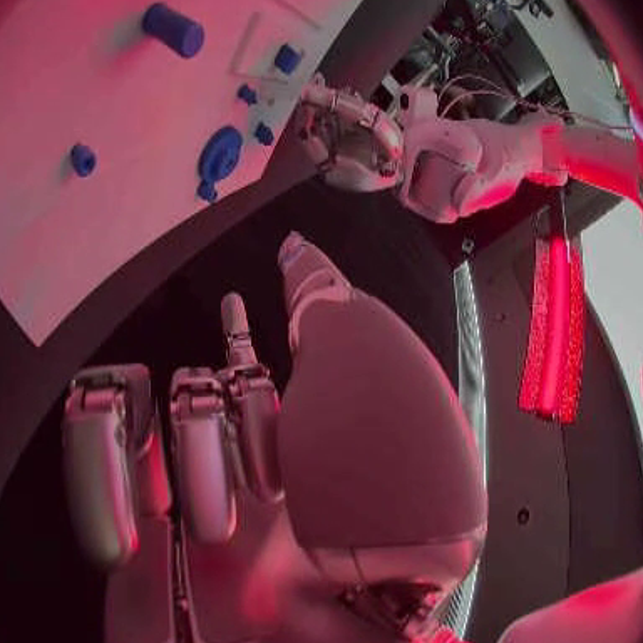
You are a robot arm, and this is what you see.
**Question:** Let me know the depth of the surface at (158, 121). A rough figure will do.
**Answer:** About 12 cm.

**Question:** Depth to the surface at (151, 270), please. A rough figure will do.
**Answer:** About 26 cm from the camera.

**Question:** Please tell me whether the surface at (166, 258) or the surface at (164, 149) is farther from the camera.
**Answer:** The surface at (166, 258) is deeper.

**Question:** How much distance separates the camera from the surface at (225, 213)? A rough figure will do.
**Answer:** Looks like 38 cm.

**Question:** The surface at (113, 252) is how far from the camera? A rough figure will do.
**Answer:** It's roughly 16 cm from the lens.

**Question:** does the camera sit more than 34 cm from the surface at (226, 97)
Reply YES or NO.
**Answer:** NO

